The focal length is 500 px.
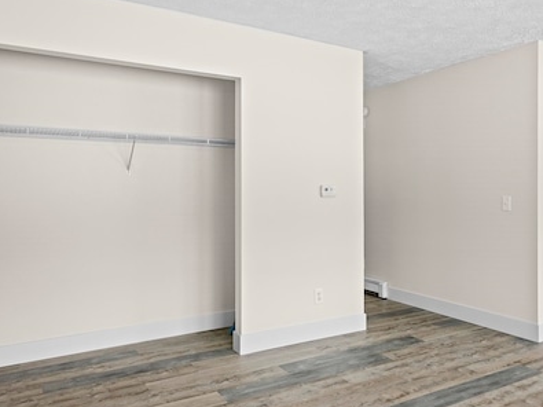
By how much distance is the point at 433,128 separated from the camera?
4.89 metres

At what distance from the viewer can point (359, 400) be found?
9.53 feet

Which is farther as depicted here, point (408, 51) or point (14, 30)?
point (408, 51)

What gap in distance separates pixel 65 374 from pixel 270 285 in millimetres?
1495

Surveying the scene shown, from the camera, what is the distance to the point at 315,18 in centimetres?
351

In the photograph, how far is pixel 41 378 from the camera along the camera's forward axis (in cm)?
342

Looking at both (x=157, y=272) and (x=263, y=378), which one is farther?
(x=157, y=272)

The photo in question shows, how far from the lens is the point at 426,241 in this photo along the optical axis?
499cm

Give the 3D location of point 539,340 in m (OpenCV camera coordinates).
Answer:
(2.14, 1.09, 3.82)

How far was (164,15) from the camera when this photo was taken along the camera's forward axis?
3477 millimetres

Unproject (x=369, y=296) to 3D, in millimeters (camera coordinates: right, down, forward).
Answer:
(1116, 1056, 5640)

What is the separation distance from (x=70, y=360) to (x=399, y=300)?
320 centimetres

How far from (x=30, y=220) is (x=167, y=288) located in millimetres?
1133

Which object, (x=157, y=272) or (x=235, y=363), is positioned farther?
(x=157, y=272)

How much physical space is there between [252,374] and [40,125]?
2319 mm

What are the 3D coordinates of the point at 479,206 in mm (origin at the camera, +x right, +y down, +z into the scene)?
(1893, 32, 4413)

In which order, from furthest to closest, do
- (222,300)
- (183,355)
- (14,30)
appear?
(222,300), (183,355), (14,30)

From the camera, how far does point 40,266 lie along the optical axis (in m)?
3.81

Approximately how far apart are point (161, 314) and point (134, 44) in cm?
213

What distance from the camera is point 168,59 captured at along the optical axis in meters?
3.51

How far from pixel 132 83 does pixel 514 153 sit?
319 centimetres

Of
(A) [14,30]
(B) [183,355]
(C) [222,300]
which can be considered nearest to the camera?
(A) [14,30]

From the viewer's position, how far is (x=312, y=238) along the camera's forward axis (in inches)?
161
